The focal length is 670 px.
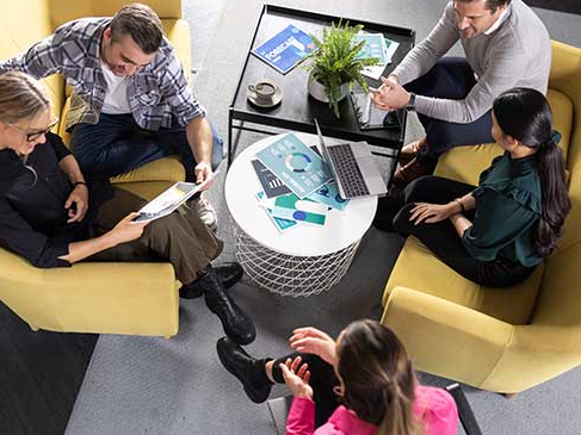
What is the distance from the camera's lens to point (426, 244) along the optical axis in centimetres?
270

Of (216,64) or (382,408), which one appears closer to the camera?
(382,408)

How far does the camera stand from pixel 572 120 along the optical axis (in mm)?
3162

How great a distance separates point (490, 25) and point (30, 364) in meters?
2.34

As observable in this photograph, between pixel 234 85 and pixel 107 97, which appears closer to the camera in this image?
pixel 107 97

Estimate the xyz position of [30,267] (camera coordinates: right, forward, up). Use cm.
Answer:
(-87, 227, -17)

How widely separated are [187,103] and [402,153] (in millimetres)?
1214

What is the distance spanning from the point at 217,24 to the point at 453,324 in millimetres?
2553

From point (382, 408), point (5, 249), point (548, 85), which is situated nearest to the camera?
point (382, 408)

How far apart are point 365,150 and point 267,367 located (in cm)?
103

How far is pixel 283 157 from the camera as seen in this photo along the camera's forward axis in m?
2.90

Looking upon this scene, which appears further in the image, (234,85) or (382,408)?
(234,85)

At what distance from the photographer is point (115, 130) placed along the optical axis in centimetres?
290

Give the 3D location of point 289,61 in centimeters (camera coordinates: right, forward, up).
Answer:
(-1, 325, 76)

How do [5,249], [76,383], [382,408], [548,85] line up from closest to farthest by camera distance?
[382,408] → [5,249] → [76,383] → [548,85]

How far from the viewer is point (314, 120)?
3035 mm

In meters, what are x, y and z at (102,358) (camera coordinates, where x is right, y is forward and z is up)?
(-0.78, 2.80, -0.58)

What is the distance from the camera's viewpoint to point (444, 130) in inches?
120

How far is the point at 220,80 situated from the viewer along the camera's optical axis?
3.76m

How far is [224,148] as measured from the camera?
3560 mm

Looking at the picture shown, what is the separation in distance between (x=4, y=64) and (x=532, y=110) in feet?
6.47

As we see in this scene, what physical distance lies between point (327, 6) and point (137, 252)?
243 centimetres

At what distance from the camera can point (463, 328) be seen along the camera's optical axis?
2283mm
